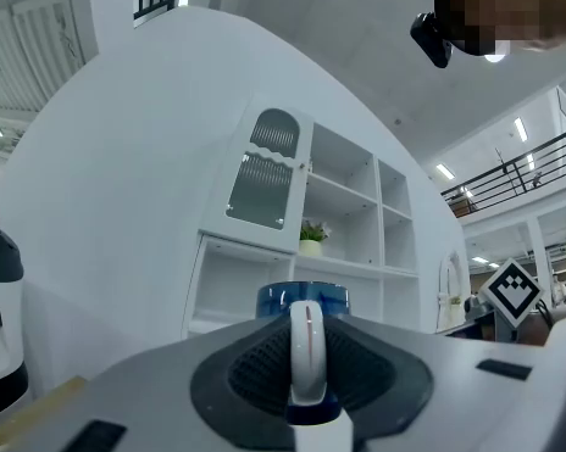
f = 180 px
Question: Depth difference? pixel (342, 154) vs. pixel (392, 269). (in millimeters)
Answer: 223mm

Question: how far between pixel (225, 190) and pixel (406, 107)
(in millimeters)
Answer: 5681mm

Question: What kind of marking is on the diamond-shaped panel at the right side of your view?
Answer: A black-and-white square marker pattern

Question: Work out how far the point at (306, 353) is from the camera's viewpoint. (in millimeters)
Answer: 89mm

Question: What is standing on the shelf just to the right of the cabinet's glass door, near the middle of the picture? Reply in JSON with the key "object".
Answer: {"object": "potted plant"}

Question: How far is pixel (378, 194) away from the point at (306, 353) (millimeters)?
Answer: 900mm

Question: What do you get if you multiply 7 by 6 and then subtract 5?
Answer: You get 37, because 7 times 6 is 42 and 42 minus 5 is 37.

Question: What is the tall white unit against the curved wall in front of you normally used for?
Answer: It is normally used for storing and displaying things.

